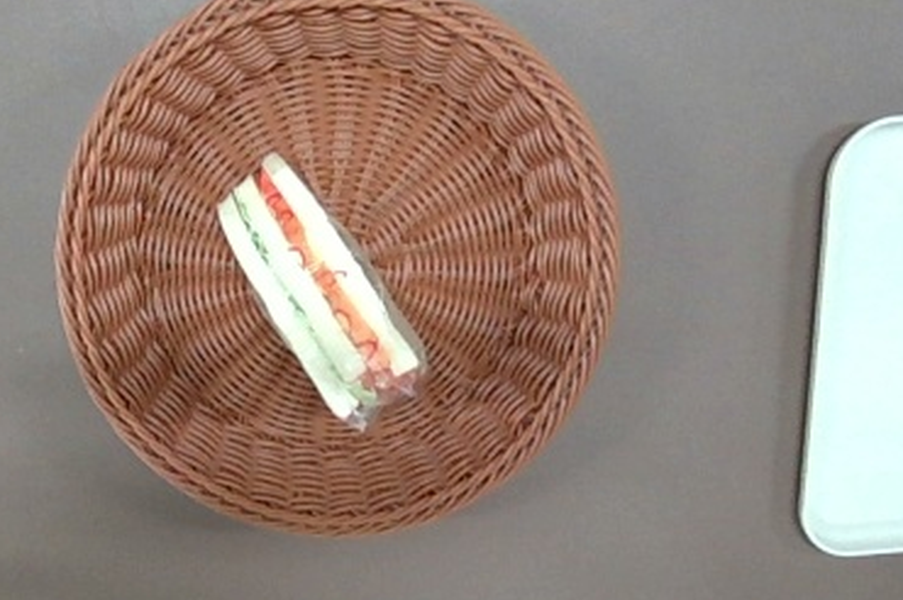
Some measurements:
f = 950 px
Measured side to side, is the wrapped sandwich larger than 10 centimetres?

no

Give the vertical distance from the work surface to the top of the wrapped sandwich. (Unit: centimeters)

12.6

